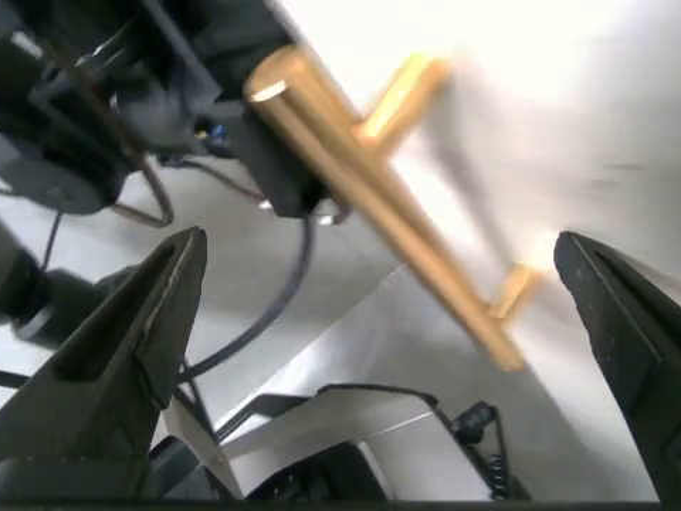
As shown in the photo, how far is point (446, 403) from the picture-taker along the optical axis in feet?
2.452

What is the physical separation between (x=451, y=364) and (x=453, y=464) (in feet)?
0.982

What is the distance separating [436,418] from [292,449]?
184mm

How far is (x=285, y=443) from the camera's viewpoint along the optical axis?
57.9 cm

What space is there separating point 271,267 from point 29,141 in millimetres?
563

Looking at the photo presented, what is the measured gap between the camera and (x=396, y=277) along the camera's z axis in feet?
2.984

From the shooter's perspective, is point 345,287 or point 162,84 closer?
point 162,84

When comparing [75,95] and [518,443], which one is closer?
[75,95]

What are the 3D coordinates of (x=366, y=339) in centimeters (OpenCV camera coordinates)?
(5.0, 16.1, 89.0)

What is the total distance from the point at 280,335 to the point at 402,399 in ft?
1.355

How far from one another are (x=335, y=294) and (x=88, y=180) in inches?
26.09

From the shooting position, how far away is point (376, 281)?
3.019ft

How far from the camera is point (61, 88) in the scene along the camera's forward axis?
0.732 feet

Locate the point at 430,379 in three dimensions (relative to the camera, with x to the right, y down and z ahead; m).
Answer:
(0.152, 0.209, 0.780)

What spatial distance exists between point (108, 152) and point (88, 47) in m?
0.079

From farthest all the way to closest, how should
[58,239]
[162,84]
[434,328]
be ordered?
[434,328], [58,239], [162,84]

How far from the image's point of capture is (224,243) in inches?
28.62

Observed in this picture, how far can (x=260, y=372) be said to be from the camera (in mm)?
952

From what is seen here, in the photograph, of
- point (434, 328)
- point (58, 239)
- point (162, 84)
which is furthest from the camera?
point (434, 328)

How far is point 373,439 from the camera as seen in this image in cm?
53.7

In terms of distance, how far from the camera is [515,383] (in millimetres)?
698

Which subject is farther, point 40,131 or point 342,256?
point 342,256

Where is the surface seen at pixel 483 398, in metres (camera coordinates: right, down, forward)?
(0.221, 0.221, 0.716)
